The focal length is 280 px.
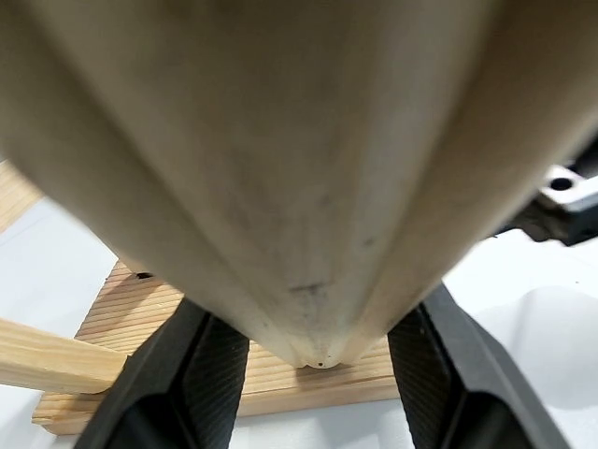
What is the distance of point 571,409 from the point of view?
13.3 centimetres

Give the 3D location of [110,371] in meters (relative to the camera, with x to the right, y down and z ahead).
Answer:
(-0.110, 0.071, 0.158)

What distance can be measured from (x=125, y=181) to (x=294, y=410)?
14.5 centimetres

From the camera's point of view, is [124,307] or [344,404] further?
[124,307]

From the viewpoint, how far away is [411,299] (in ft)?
0.201

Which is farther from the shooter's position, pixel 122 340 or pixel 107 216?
pixel 122 340

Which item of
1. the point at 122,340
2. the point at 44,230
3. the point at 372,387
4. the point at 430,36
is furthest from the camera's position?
the point at 44,230

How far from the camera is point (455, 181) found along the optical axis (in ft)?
0.129

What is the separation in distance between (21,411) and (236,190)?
0.860 ft

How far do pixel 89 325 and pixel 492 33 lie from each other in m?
0.240

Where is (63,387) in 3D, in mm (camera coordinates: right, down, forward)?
(-133, 77, 152)

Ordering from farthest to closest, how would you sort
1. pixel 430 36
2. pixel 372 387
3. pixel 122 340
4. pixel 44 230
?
1. pixel 44 230
2. pixel 122 340
3. pixel 372 387
4. pixel 430 36

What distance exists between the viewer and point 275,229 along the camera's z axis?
4.4 cm

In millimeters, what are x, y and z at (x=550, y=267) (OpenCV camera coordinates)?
(157, 15, 185)

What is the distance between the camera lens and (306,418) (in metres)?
0.146

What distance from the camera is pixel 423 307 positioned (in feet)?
0.205

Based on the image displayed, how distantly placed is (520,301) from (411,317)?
0.152 meters

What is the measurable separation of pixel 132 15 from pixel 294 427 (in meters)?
0.165

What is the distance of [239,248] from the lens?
0.155 feet

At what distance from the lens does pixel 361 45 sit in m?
0.031

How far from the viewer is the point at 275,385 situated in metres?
0.139

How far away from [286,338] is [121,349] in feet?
0.478

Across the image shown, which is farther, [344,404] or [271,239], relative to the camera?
[344,404]
